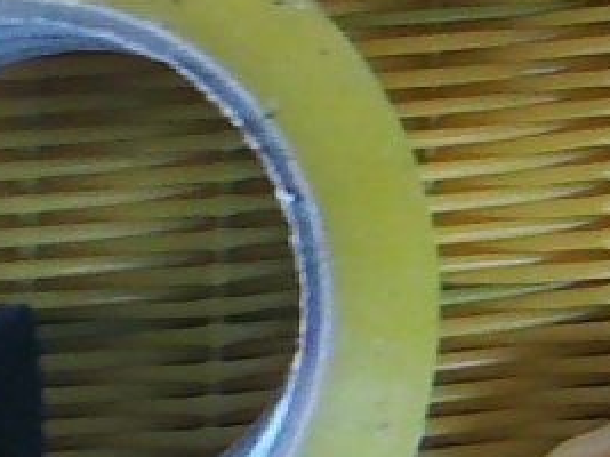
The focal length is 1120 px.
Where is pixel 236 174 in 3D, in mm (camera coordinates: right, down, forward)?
(-12, -9, 197)

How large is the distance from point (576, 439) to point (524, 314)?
0.024 metres

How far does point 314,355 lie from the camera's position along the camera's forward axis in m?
0.150

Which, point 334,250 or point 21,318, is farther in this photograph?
point 334,250

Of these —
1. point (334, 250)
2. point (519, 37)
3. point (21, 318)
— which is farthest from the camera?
point (519, 37)

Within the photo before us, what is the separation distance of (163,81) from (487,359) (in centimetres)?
7.4

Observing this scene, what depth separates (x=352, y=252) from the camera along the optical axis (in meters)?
0.149

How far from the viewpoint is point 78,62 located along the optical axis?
19.7 centimetres

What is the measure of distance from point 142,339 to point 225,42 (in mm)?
70

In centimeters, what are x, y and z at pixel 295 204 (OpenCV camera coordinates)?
(-0.1, -0.3, 14.9)

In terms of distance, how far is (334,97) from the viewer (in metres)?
0.149

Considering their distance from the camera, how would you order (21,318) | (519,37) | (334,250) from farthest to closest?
1. (519,37)
2. (334,250)
3. (21,318)

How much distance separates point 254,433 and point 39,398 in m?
0.087

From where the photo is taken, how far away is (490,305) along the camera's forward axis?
0.198 metres

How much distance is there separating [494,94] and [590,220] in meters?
0.028

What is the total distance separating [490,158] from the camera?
7.67 inches

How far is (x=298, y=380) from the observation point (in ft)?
0.496

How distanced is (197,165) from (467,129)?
4.7 centimetres

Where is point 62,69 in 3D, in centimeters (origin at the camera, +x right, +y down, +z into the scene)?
(-4.1, -2.7, 19.7)

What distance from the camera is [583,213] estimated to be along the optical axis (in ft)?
0.636

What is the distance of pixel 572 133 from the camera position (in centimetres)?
19.3

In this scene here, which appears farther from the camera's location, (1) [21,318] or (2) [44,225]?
(2) [44,225]
